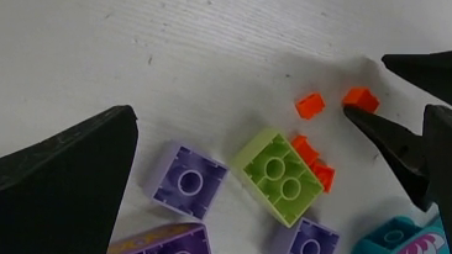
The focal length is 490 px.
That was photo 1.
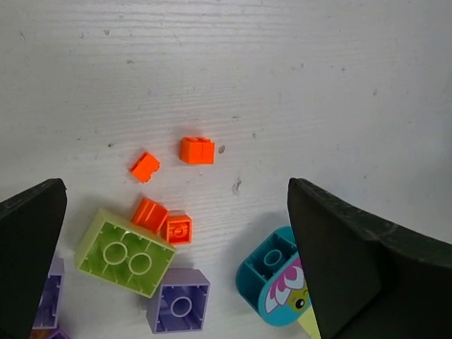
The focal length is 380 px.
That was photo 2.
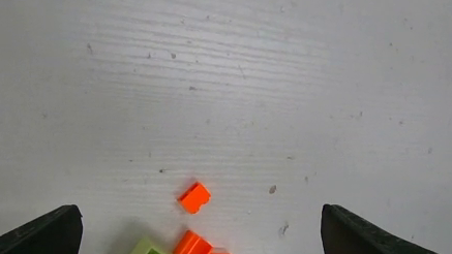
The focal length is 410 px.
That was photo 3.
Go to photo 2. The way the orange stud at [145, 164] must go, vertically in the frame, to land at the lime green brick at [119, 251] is down.
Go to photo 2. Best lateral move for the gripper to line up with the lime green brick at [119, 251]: left.
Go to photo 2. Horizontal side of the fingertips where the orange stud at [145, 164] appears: left
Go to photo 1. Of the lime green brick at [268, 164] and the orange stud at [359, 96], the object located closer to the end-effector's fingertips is the lime green brick.
